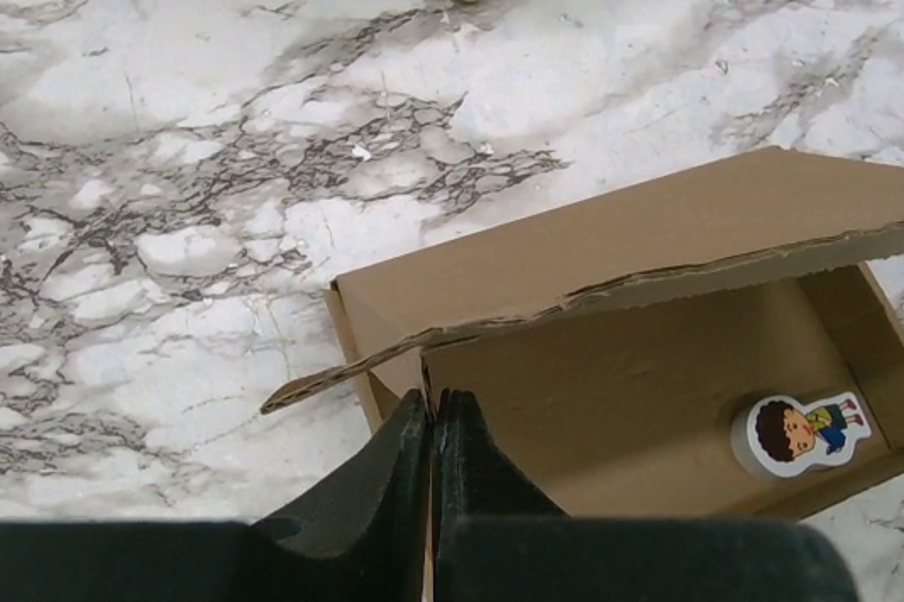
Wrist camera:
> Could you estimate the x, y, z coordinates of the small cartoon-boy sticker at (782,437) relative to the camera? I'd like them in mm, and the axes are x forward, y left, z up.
(249, -118, -43)
